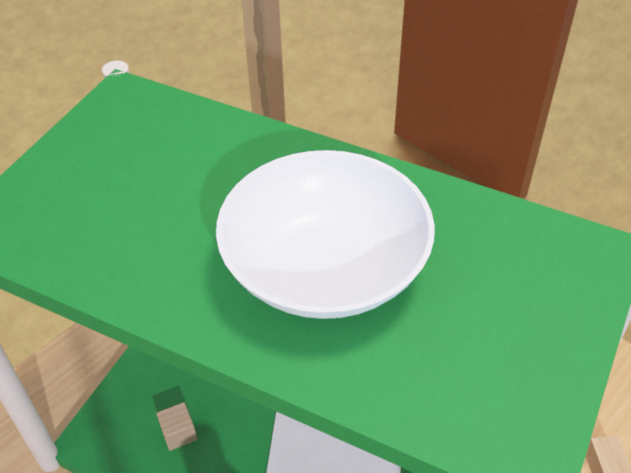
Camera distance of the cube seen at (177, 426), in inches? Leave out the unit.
26.4

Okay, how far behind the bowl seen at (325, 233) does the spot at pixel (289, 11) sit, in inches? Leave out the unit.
79.3

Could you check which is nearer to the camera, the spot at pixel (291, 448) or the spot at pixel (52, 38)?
spot at pixel (291, 448)

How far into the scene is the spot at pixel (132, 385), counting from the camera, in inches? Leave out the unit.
28.6

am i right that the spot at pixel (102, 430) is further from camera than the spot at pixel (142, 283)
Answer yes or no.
Yes.

